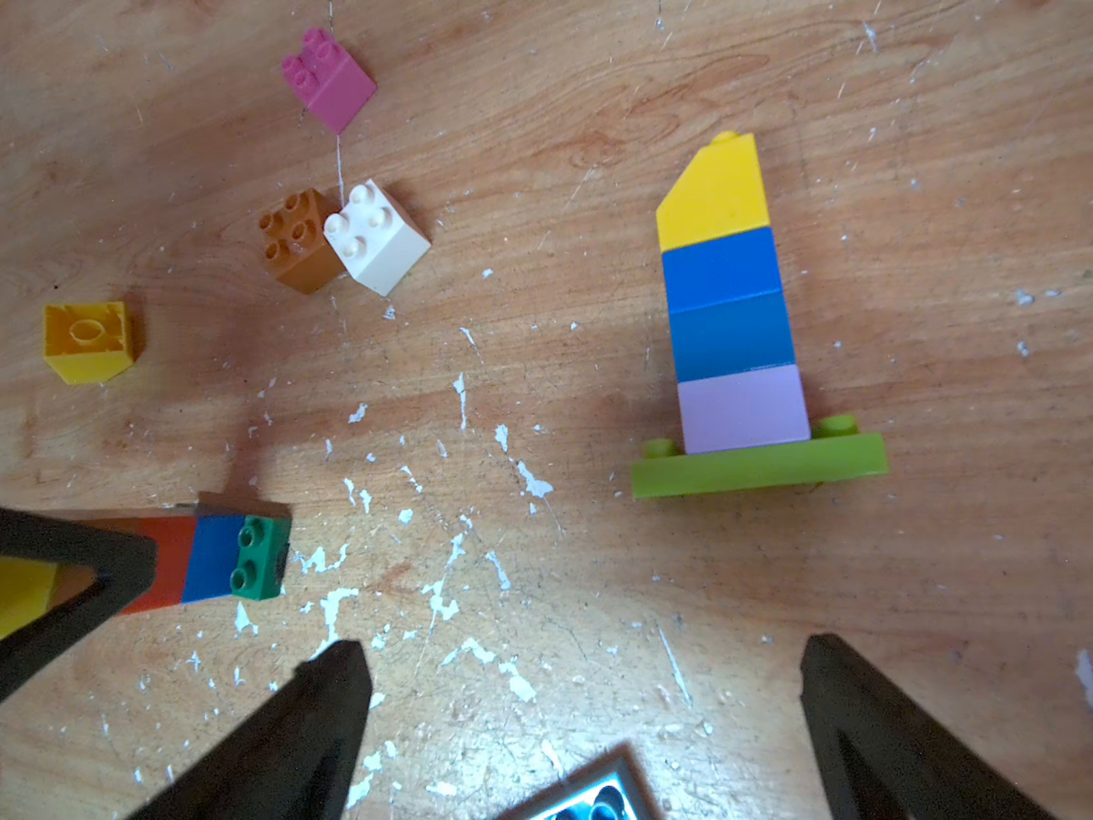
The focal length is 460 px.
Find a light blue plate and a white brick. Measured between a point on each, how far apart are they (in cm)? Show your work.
Light blue plate: pixel (595, 790), depth ≈ 14.0 cm
White brick: pixel (377, 235), depth ≈ 19.5 cm
Offset across the image ≈ 19.8 cm
Depth offset = 19.5 − 14.0 = 5.5 cm
Straight-line distance = √(offset across the image² + depth offset²) = √(19.8² + 5.5²) = 20.5 cm
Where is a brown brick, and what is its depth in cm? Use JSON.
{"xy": [296, 242], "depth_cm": 20.4}
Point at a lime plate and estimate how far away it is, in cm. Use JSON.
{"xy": [758, 469], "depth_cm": 12.1}
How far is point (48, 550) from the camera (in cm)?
12.4
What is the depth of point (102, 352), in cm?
25.0
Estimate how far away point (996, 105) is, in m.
0.149
